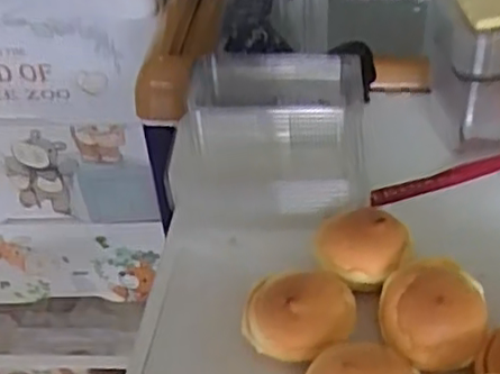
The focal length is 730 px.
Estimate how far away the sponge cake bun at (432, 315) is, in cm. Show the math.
Edges: (432, 258), (432, 372)
Actual size ≈ 8.9 cm
Apparent size = 372 - 258 = 114 px
Distance = focal length · actual size / apparent size = 730 · 8.9 / 114 = 57.0 cm
